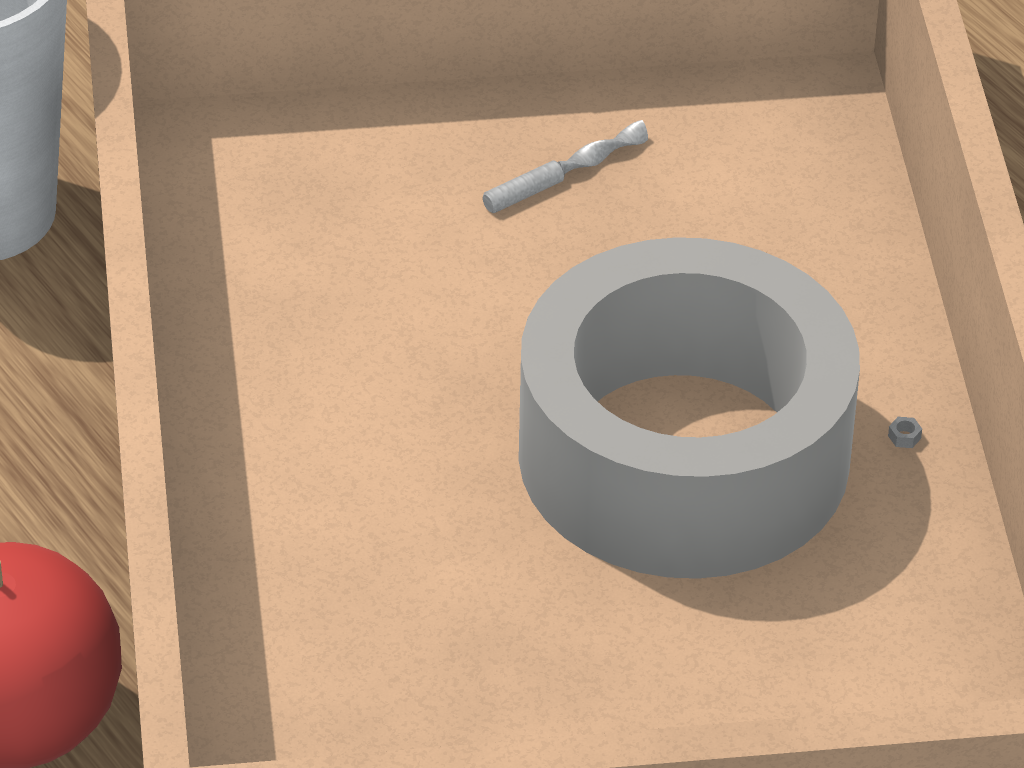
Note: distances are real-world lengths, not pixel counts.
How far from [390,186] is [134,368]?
0.196 metres

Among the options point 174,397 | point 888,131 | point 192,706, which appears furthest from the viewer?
point 888,131

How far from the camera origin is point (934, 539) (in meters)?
1.387

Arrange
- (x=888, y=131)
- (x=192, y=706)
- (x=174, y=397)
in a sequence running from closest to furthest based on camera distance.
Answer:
1. (x=192, y=706)
2. (x=174, y=397)
3. (x=888, y=131)

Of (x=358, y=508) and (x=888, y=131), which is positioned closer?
(x=358, y=508)

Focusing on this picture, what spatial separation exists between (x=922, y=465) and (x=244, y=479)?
8.88 inches

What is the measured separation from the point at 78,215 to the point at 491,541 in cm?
21.5

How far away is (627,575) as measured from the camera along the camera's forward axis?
1374 millimetres

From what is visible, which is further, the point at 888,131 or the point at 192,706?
the point at 888,131

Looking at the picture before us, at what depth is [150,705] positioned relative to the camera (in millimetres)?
1238

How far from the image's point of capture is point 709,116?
1533 millimetres

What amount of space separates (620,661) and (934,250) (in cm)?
21.6

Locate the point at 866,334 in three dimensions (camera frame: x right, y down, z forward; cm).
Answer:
(12.2, -1.7, 145.5)

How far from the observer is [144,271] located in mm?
1367

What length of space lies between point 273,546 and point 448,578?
0.059 metres

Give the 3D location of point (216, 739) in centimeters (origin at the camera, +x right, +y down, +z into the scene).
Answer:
(-9.2, 11.1, 132.3)

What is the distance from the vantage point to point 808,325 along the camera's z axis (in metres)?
1.389

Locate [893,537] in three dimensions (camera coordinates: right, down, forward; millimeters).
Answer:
(125, 50, 1388)

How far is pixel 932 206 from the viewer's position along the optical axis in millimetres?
1472

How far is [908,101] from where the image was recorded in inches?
59.10

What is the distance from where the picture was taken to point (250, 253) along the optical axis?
1.479m

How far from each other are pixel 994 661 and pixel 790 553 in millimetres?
78
